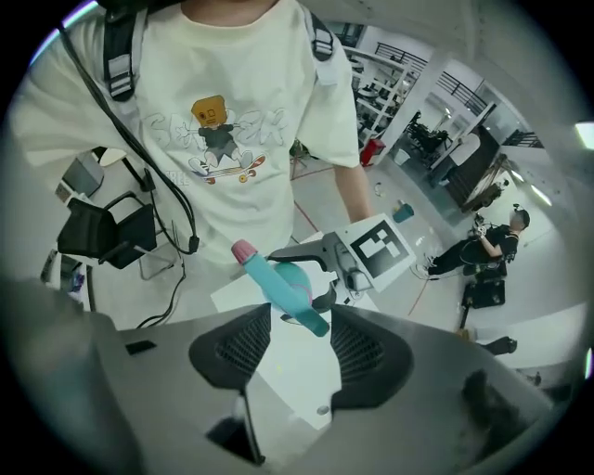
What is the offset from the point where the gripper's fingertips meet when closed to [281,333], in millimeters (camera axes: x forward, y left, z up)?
(405, 72, -343)

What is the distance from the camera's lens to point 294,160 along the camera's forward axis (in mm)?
2054

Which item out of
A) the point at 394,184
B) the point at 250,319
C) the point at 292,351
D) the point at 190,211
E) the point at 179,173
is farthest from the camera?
the point at 394,184

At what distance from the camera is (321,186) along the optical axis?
199.9 cm

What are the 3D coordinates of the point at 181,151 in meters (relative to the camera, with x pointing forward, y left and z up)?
(0.148, 0.175, 0.127)

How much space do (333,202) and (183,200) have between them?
1.899 m

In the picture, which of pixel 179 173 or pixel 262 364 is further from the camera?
pixel 262 364

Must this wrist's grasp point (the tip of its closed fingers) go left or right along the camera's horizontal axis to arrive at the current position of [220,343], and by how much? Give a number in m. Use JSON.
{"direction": "left", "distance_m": 0.030}

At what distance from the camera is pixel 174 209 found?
0.218m

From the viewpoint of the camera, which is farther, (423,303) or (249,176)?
(423,303)

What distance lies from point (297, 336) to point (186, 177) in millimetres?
636

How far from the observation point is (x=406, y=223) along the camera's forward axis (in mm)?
2116

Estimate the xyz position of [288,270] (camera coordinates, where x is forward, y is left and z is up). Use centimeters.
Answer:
(19.5, 1.8, -4.6)

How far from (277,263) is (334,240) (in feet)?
0.302

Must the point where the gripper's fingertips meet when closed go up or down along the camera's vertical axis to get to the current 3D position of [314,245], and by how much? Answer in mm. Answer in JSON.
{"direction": "up", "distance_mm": 42}

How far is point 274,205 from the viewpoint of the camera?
0.316m

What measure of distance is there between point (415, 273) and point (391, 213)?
3.380 ft

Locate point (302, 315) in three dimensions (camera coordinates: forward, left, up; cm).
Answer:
(9.0, -0.1, -5.4)

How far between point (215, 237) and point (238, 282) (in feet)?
1.045

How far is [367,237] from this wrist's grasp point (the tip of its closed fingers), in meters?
0.106

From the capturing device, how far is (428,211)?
2389 millimetres

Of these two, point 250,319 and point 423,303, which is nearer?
point 250,319

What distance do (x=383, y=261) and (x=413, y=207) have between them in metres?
3.206

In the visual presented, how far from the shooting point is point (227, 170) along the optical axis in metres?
0.207

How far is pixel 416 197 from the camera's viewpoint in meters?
2.491

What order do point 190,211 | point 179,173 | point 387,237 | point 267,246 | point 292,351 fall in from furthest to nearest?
point 292,351 → point 267,246 → point 190,211 → point 179,173 → point 387,237

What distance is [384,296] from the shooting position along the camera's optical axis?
1.493 metres
